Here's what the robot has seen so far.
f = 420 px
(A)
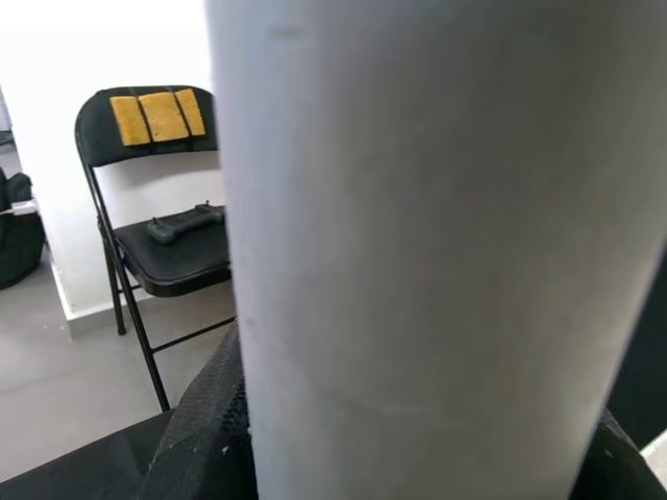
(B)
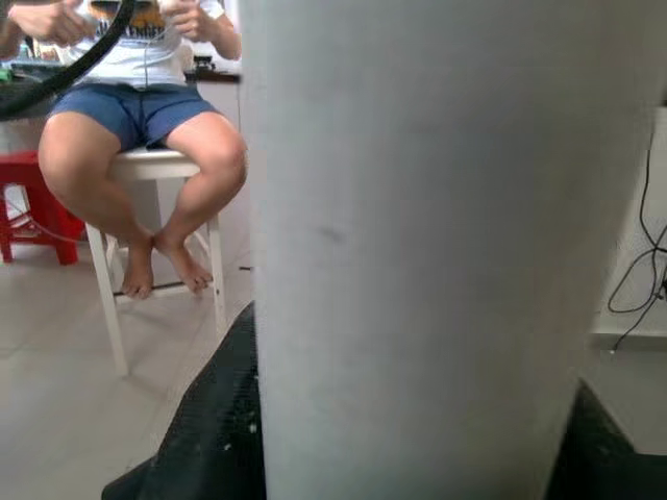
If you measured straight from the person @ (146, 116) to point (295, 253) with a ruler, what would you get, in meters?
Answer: 1.108
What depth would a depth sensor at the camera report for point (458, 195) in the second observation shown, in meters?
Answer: 0.048
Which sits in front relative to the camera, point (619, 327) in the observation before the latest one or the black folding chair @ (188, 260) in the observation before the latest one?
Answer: point (619, 327) in the observation before the latest one
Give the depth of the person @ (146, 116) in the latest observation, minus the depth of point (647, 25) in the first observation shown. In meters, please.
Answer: 0.973
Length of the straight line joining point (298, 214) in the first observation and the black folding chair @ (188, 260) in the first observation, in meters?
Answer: 0.917
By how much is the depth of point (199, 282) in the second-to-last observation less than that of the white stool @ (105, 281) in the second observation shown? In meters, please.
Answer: 0.229
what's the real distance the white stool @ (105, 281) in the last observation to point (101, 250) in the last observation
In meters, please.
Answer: 0.090
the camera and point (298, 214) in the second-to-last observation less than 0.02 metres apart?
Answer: No
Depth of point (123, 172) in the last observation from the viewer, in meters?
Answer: 1.023
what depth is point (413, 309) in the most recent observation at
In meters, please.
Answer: 0.053
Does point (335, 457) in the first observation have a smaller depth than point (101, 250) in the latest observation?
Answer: Yes
